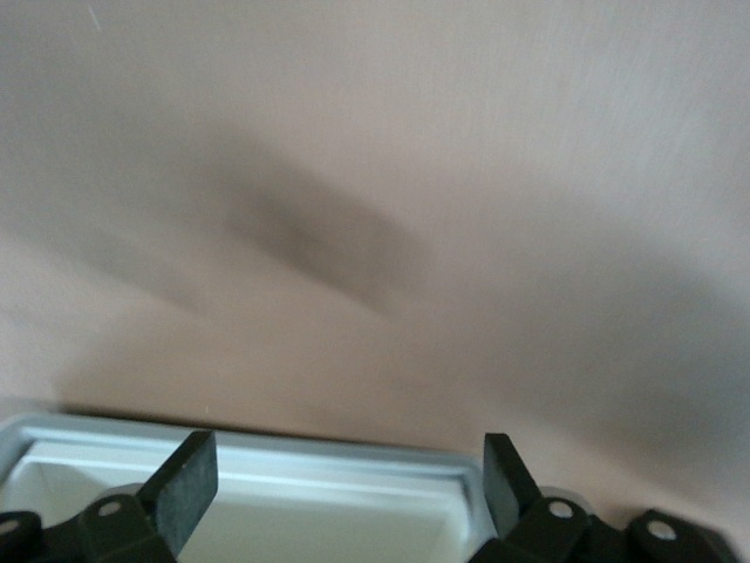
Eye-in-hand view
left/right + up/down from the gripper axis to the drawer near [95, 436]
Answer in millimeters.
Move the gripper 150 mm to the left and 31 mm down.
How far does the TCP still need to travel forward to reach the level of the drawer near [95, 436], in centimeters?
About 8.8 cm.
